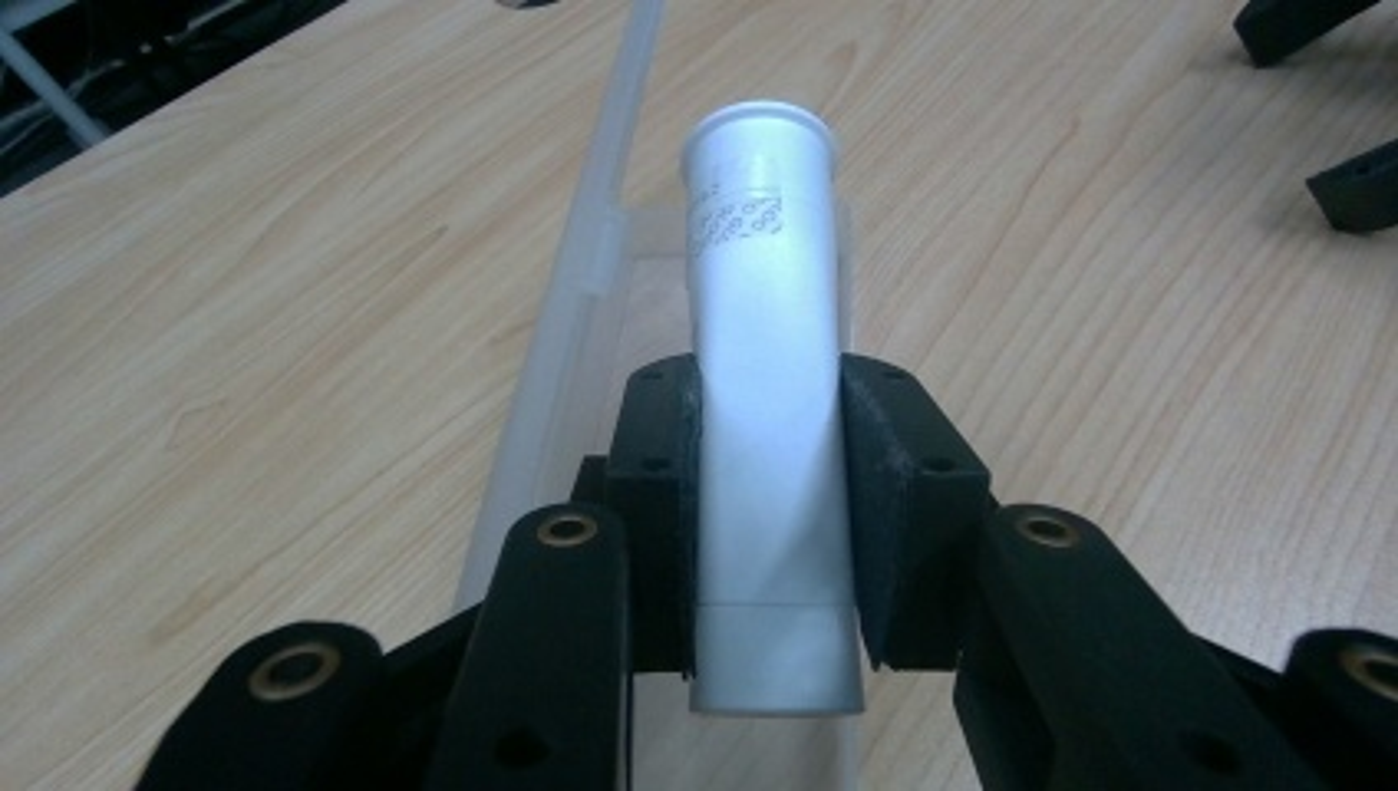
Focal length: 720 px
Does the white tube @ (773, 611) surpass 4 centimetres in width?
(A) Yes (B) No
(B) No
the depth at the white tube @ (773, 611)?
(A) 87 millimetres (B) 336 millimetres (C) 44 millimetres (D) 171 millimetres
(A) 87 millimetres
